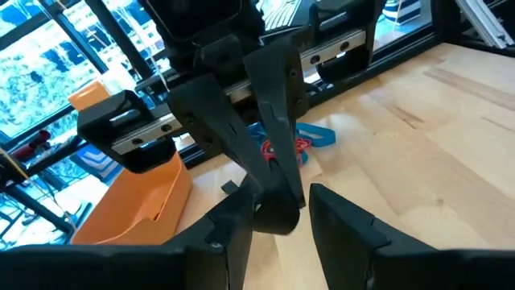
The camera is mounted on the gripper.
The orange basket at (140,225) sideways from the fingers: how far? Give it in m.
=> left 0.177
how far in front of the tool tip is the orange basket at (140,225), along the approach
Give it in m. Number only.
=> 0.204
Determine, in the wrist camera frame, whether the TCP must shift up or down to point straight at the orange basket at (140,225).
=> down
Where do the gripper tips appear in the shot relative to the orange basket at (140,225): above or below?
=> above
